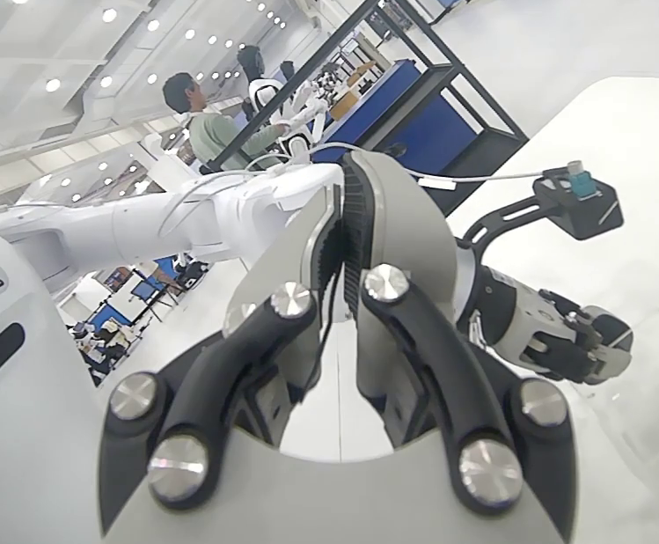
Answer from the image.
Along the viewing direction, how far away is the surface at column 260, row 17?
1. 562 cm
2. 283 cm
Answer: 1. 562 cm
Along the viewing direction, how far away is the surface at column 21, row 268?
1. 141 cm
2. 78 cm
3. 43 cm
Answer: 3. 43 cm
Along the viewing direction, how far away is the surface at column 59, row 121?
1. 255 cm
2. 541 cm
Answer: 2. 541 cm
